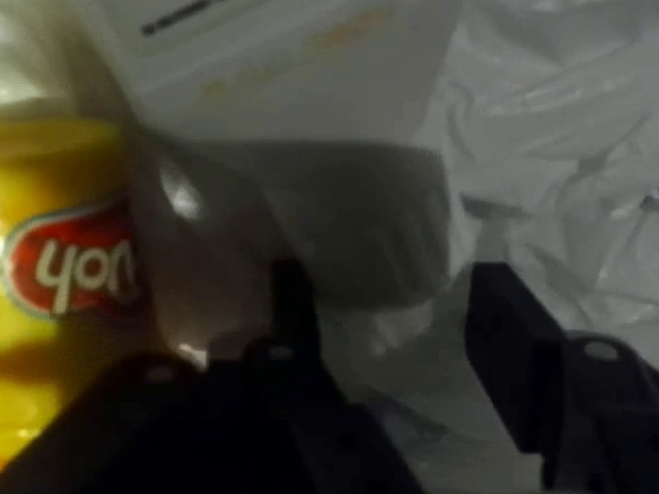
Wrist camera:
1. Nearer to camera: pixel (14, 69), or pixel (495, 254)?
pixel (14, 69)
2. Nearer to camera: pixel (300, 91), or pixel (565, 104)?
pixel (300, 91)
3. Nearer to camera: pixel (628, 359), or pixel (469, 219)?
pixel (628, 359)
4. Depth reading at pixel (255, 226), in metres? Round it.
about 0.15 m
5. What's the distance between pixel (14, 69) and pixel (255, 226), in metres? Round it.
about 0.05 m
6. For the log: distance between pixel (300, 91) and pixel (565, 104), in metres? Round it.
about 0.05 m
